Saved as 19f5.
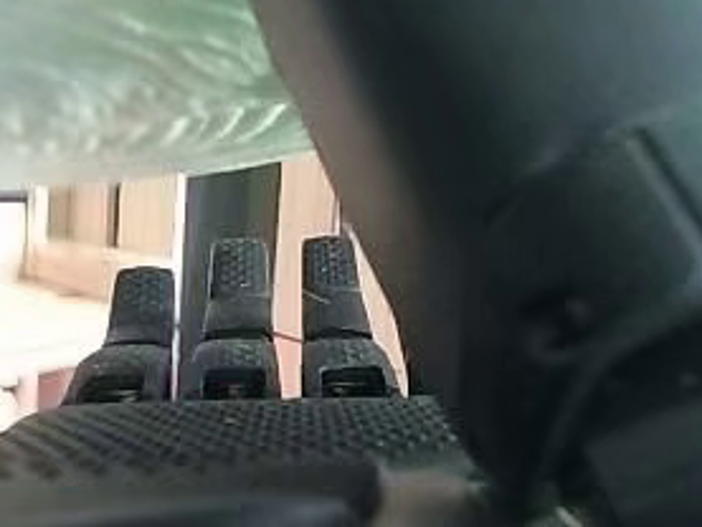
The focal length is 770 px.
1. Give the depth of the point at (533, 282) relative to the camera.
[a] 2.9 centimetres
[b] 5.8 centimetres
b
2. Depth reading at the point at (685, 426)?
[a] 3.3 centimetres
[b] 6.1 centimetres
b
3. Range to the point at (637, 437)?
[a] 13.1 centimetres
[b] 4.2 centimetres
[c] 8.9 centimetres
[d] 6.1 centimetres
d
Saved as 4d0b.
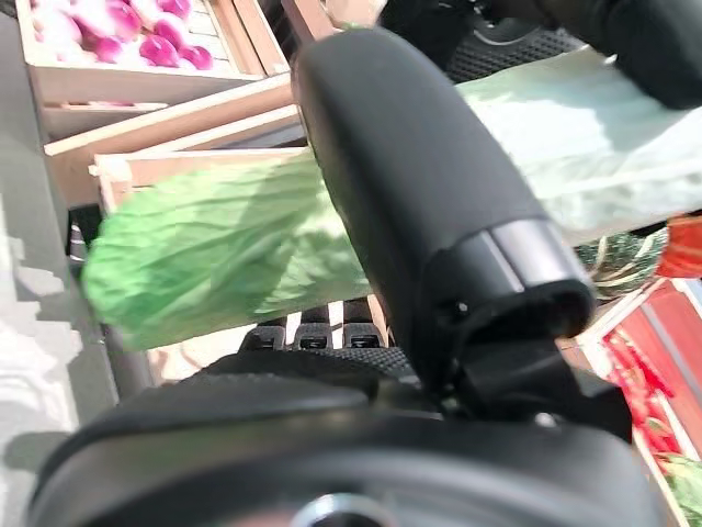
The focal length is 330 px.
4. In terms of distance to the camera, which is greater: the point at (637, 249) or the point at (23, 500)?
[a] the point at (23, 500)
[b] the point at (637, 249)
a
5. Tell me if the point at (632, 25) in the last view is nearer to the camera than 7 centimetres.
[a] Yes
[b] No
b
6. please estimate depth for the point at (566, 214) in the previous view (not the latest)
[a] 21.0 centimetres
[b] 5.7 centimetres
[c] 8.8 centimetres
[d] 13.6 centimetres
b
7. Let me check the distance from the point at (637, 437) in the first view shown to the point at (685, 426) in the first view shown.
0.4 centimetres.
